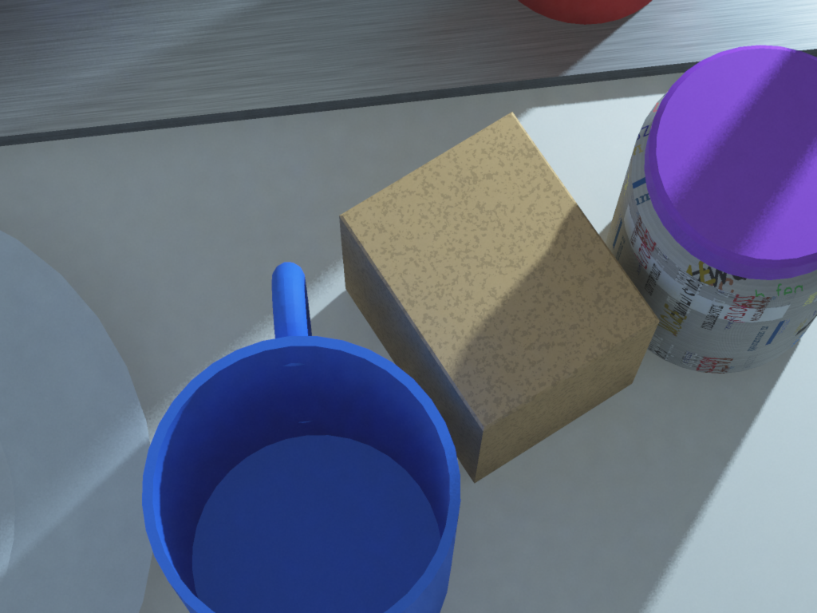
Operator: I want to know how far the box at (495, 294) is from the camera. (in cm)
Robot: 61.6 cm
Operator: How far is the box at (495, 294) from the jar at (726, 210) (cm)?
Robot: 7.7 cm
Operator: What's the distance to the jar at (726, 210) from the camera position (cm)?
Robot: 58.6 cm
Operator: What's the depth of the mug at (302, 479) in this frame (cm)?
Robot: 67.4 cm
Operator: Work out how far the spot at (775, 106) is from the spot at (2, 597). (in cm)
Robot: 29.5 cm
